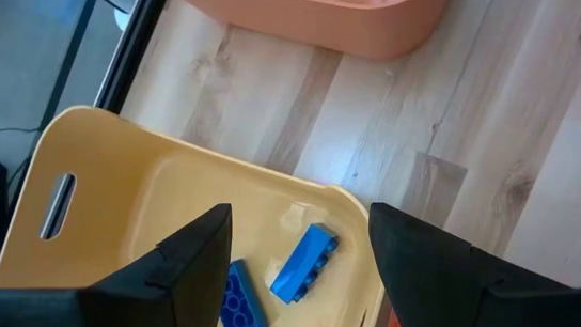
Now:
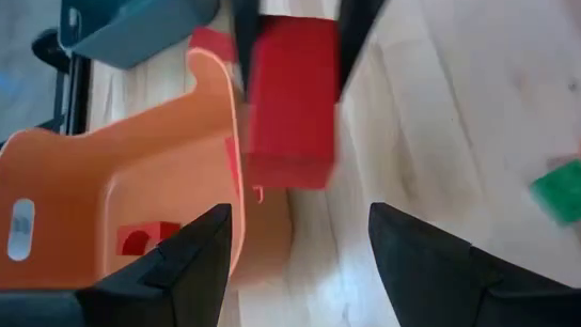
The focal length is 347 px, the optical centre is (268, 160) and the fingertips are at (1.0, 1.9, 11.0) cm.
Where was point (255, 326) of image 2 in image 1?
[340, 101]
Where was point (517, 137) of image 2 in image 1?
out of view
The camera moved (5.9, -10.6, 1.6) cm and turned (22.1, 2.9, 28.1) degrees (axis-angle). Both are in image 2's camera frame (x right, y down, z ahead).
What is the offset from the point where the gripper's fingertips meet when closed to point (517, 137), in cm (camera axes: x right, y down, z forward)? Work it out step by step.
Match in image 1: out of view, so can't triangulate
Depth: about 25.8 cm
Right of the camera: about 18.8 cm
Down from the camera: about -1.7 cm
Offset = (right, down, depth) - fingertips = (18.8, -1.7, 25.8) - (1.0, 1.9, 11.0) = (17.8, -3.6, 14.8) cm
If I closed now, would that point be between the fingertips? no
